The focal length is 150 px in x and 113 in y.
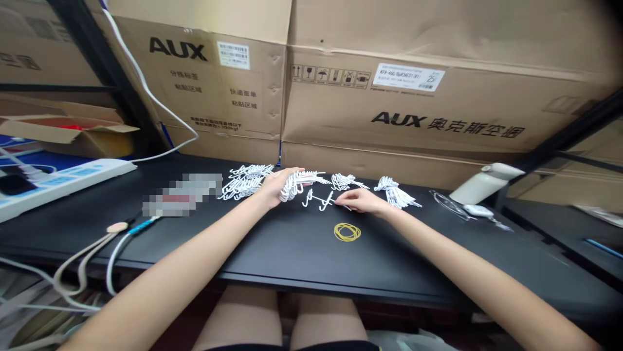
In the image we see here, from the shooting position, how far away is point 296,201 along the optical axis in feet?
1.215

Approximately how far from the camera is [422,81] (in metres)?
0.338

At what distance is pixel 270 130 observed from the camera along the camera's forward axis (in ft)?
1.486

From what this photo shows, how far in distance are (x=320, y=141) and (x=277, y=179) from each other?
240 mm

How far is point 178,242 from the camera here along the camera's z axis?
0.711ft

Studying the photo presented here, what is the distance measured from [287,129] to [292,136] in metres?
0.029

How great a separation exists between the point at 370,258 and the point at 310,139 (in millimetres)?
405

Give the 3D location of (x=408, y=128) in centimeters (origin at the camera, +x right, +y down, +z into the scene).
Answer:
(26.1, -16.8, 40.9)

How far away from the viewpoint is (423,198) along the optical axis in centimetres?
50.6

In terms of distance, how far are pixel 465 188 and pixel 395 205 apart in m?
0.281

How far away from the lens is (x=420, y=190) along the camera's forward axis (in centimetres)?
52.6

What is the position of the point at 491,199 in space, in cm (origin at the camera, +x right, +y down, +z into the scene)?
(62.3, 10.5, 52.6)

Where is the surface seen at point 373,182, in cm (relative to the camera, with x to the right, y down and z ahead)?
(21.5, 2.7, 52.9)

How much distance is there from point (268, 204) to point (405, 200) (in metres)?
0.338

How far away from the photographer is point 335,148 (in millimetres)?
477

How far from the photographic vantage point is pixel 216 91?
0.386 metres

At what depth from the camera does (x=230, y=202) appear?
350 millimetres

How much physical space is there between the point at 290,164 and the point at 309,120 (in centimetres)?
20.2
